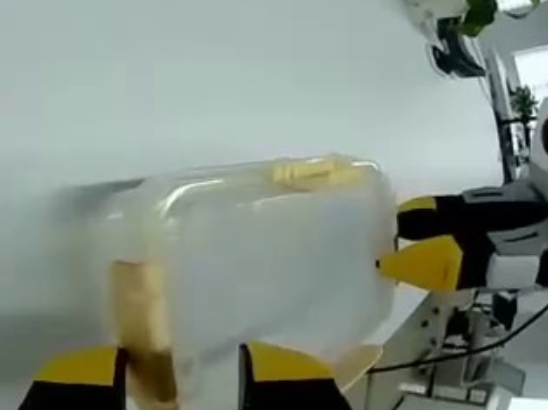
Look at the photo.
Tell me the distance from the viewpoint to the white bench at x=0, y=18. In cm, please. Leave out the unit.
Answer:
12.4
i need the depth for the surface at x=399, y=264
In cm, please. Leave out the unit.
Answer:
20.2
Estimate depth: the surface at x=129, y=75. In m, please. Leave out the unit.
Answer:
0.179
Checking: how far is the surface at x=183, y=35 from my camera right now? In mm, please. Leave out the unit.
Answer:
207
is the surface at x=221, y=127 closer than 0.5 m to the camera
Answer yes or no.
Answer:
yes
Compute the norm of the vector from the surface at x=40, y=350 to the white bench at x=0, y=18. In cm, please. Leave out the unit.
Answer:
16.4
